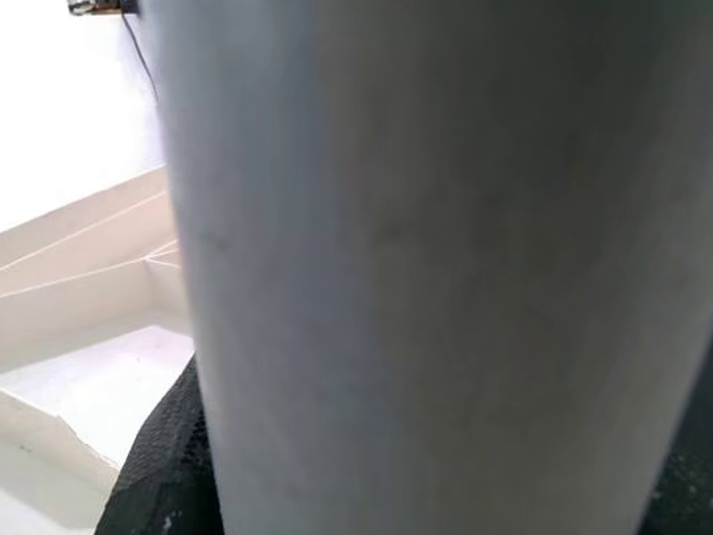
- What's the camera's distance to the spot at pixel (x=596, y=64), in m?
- It's roughly 0.041 m from the lens.
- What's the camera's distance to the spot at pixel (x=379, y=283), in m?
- It's roughly 0.048 m from the lens.
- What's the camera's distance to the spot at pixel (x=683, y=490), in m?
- It's roughly 0.066 m from the lens.
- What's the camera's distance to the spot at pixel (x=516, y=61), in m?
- It's roughly 0.040 m from the lens.
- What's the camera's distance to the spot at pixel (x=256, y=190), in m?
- It's roughly 0.048 m from the lens.
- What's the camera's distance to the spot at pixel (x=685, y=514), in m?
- It's roughly 0.064 m from the lens.
